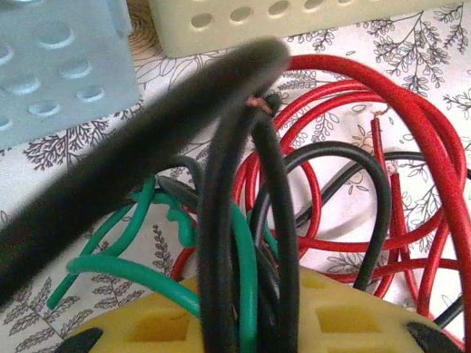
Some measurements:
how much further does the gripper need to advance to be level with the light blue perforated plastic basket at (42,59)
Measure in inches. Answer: 0.9 inches
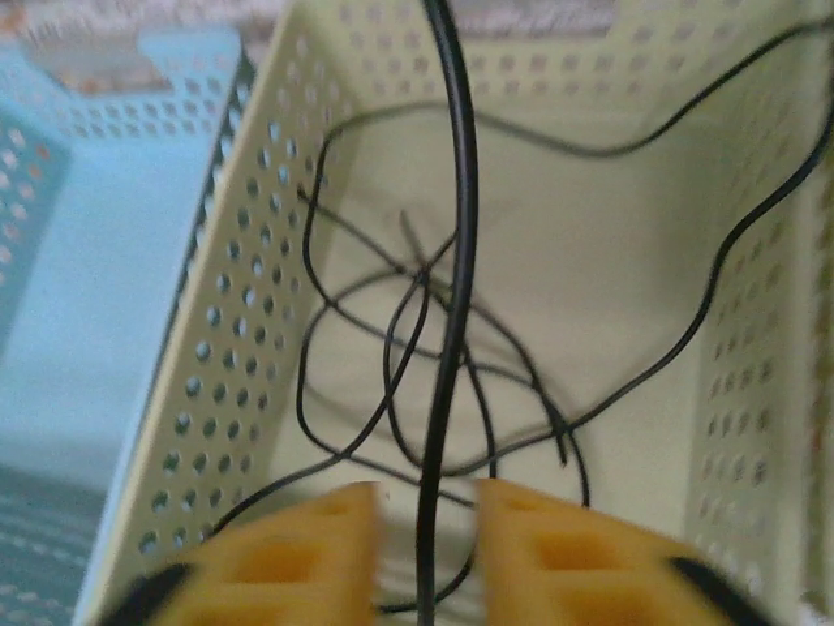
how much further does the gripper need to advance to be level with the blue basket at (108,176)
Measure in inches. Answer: 11.2 inches
